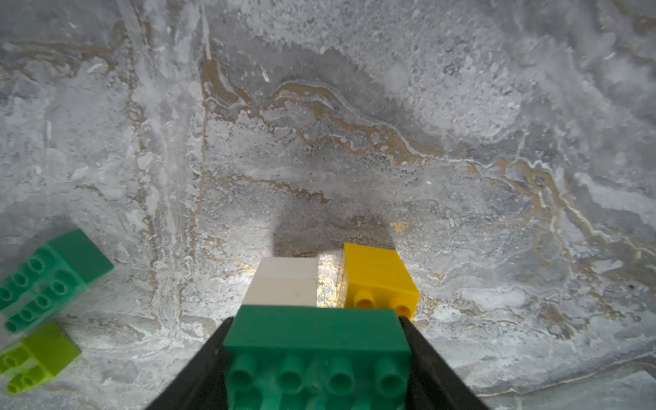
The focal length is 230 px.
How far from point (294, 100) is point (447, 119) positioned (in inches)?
3.15

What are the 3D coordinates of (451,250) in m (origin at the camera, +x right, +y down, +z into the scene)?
(0.079, 0.028, 0.136)

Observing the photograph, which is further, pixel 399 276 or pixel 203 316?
pixel 203 316

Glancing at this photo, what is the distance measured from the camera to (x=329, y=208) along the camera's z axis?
0.439 feet

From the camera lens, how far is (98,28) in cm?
11.8

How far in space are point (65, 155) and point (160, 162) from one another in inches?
2.30

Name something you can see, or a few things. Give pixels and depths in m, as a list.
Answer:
- giraffe (304,319): 0.079 m
- yellow brick (377,277): 0.103 m
- held dark-green brick (315,341): 0.071 m

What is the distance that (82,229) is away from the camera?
14.7 centimetres

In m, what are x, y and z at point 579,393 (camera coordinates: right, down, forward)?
(0.178, 0.122, 0.156)

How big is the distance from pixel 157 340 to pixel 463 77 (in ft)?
0.806

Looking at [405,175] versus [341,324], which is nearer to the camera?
[341,324]

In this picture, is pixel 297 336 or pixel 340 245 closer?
pixel 297 336

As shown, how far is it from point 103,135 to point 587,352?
32.3 centimetres

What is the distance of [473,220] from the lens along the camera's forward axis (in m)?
0.131

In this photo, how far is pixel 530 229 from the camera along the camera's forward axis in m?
0.130

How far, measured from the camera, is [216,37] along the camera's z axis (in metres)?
0.116

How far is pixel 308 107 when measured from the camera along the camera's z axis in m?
0.121

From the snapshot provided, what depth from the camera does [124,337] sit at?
16.6 centimetres
